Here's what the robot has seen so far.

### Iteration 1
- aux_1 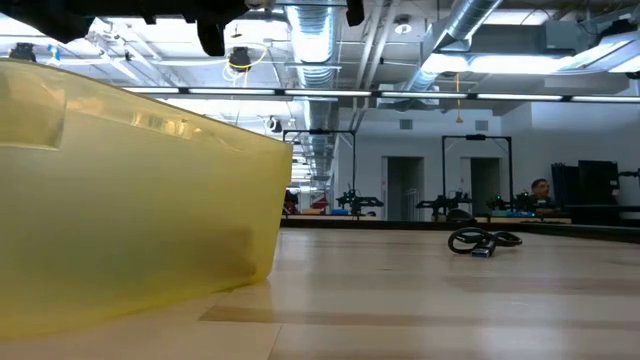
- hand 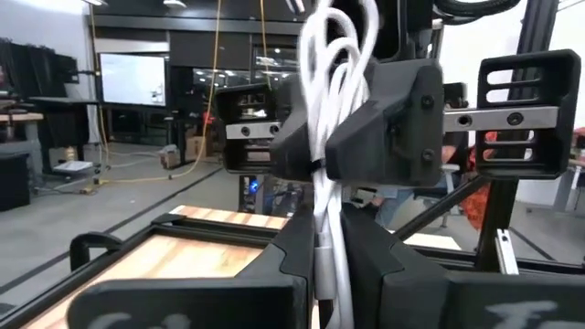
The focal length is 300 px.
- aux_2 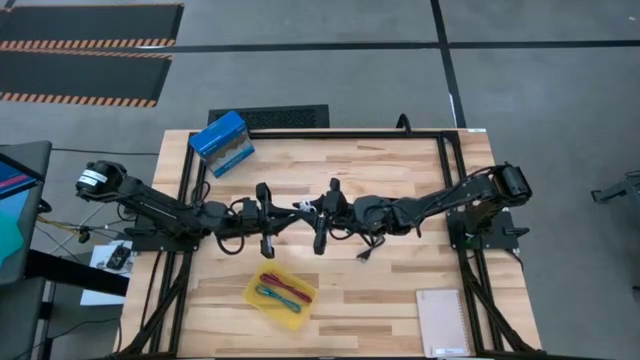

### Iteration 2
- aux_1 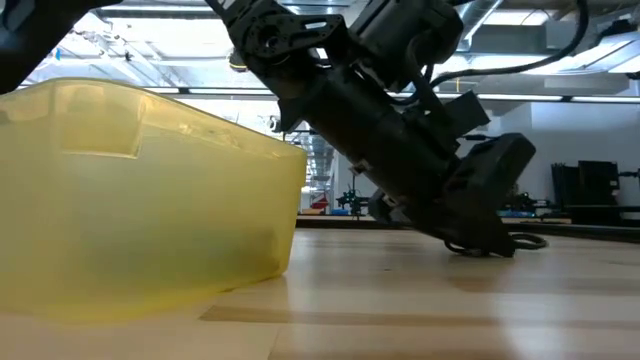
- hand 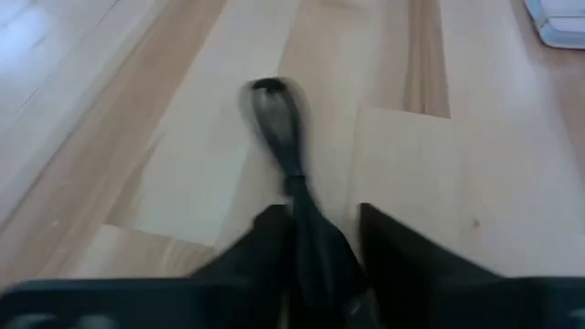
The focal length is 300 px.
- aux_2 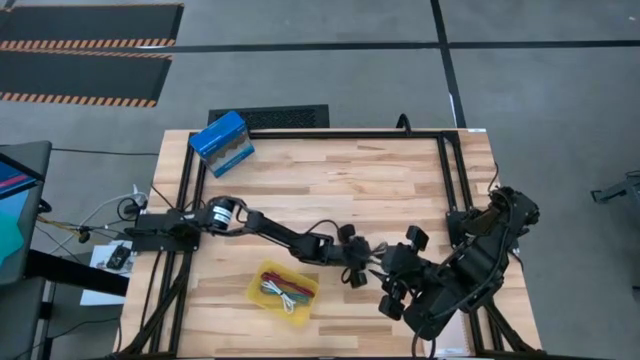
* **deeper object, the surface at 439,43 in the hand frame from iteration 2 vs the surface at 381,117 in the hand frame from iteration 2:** surface at 439,43 in the hand frame from iteration 2
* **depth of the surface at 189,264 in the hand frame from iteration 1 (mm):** 578
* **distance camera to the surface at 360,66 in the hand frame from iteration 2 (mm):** 116
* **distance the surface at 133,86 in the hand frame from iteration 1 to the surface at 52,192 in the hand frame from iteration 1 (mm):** 2133
